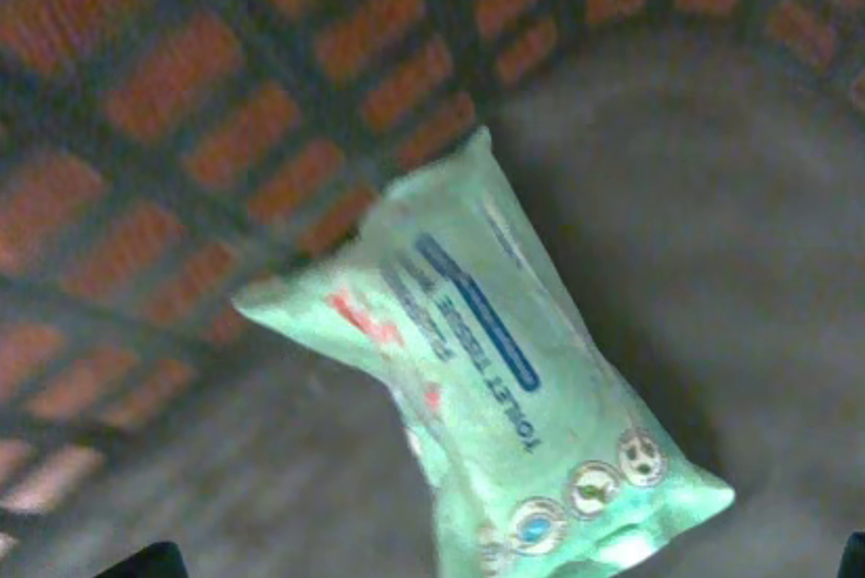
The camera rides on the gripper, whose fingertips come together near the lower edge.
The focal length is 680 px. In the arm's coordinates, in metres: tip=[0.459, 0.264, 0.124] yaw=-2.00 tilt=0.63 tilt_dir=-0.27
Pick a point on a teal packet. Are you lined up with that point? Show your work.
Teal packet: pixel (435, 305)
Spot straight below the gripper: (547, 526)
Error right in the image ≈ -0.027 m
Error up in the image ≈ 0.052 m
Image right, in the arm's axes = (cos(yaw), sin(yaw)) = (cos(-2.00), sin(-2.00)) = (-0.416, -0.909)
Image up, in the arm's axes = (-sin(yaw), cos(yaw)) = (0.909, -0.416)
Move = error right × image right + error up × image up = -0.027 × (-0.416, -0.909) + 0.052 × (0.909, -0.416) = (0.058, 0.003) m
Target = tip + move = (0.459, 0.264) + (0.058, 0.003) = (0.517, 0.267) m
Distance to move = √(0.058² + 0.003²) = 0.058 m
Lined up (within 0.02 m)? 0.058 ≥ 0.02, so no
